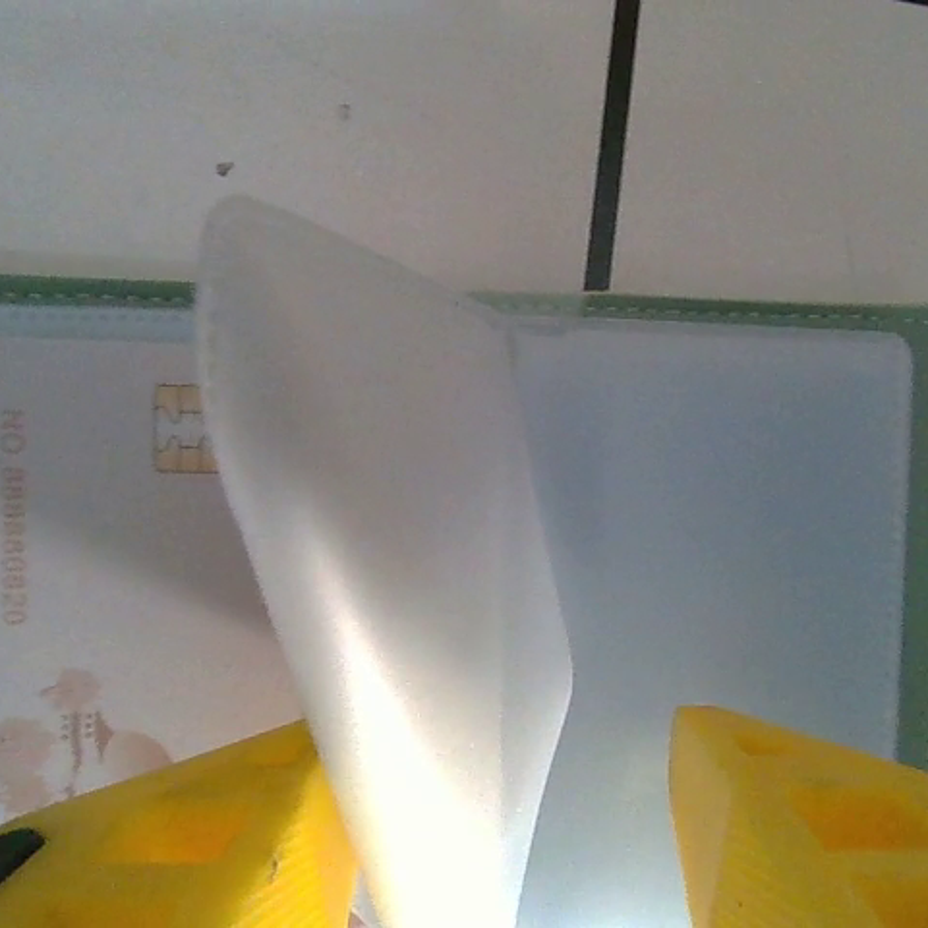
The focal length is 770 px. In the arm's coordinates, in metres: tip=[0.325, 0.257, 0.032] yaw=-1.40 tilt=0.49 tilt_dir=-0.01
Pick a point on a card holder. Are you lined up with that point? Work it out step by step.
Card holder: at (731, 486)
Where the gripper would land: (515, 753)
Error right in the image ~ 0.034 m
Error up in the image ~ 0.033 m
Image right, in the arm's axes = (cos(yaw), sin(yaw)) = (cos(-1.40), sin(-1.40)) = (0.170, -0.985)
Image up, in the arm's axes = (-sin(yaw), cos(yaw)) = (0.985, 0.170)
Move = error right * image right + error up * image up = 0.034 * (0.170, -0.985) + 0.033 * (0.985, 0.170) = (0.038, -0.028) m
New position = tip + move = (0.325, 0.257) + (0.038, -0.028) = (0.363, 0.229) m
Length of the move = sqrt(0.038**2 + (-0.028)**2) = 0.047 m
Lined up (within 0.02 m)? 0.047 >= 0.02, so no
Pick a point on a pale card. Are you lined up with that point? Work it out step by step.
Pale card: at (57, 582)
Where the gripper would land: (515, 753)
Error right in the image ~ -0.058 m
Error up in the image ~ 0.022 m
Image right, in the arm's axes = (cos(yaw), sin(yaw)) = (cos(-1.40), sin(-1.40)) = (0.170, -0.985)
Image up, in the arm's axes = (-sin(yaw), cos(yaw)) = (0.985, 0.170)
Move = error right * image right + error up * image up = -0.058 * (0.170, -0.985) + 0.022 * (0.985, 0.170) = (0.012, 0.061) m
New position = tip + move = (0.325, 0.257) + (0.012, 0.061) = (0.337, 0.318) m
Length of the move = sqrt(0.012**2 + 0.061**2) = 0.062 m
Lined up (within 0.02 m)? 0.062 >= 0.02, so no
